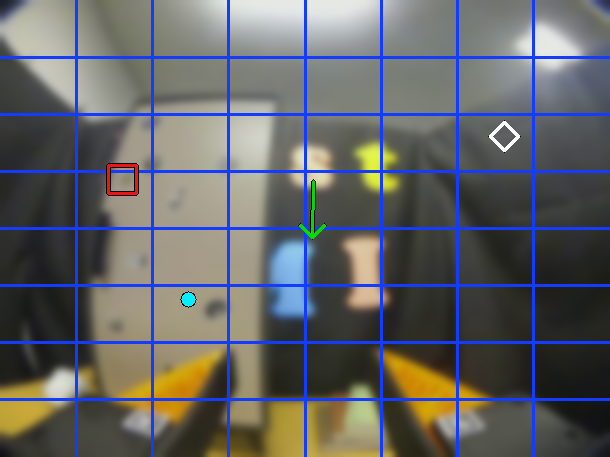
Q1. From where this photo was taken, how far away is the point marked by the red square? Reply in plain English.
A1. Maybe 48.0 cm.

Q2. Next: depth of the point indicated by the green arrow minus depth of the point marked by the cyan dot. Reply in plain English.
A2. The point indicated by the green arrow sits 57.4 cm further back.

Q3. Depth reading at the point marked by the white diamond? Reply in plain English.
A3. Close to 72.2 cm.

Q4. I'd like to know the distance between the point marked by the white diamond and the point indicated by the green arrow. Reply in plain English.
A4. roughly 84.1 cm

